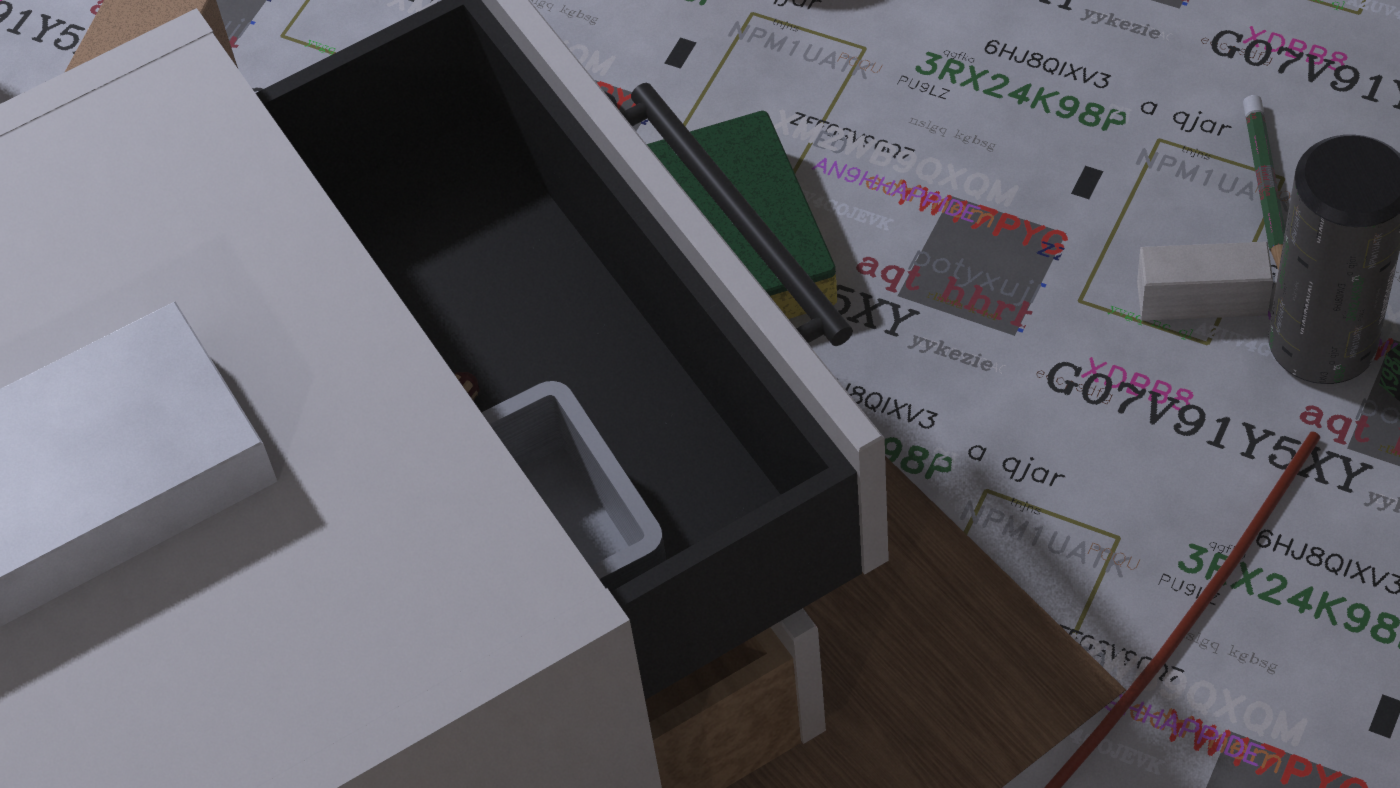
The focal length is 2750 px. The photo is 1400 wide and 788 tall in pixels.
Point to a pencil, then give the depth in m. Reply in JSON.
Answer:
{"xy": [1265, 175], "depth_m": 1.408}

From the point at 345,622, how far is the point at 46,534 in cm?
11.5

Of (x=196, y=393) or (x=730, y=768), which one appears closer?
(x=196, y=393)

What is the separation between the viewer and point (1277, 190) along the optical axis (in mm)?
1406

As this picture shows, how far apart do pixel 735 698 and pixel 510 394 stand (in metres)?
0.17

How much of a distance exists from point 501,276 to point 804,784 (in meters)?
0.27

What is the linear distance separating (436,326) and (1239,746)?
1.337 feet

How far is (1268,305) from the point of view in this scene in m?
1.36

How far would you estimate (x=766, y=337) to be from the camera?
1.11 m

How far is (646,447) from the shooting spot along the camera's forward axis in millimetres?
1191

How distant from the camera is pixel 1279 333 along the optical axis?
4.372ft

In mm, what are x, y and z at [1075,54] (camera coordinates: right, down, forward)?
(201, -182, 1475)

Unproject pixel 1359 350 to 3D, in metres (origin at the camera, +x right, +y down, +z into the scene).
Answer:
(0.317, -0.021, 1.321)

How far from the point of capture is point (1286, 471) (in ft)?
4.30

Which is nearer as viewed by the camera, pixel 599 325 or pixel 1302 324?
pixel 599 325

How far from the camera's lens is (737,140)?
1.42 m

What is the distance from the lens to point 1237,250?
53.38 inches

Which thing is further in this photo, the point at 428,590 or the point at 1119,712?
the point at 1119,712
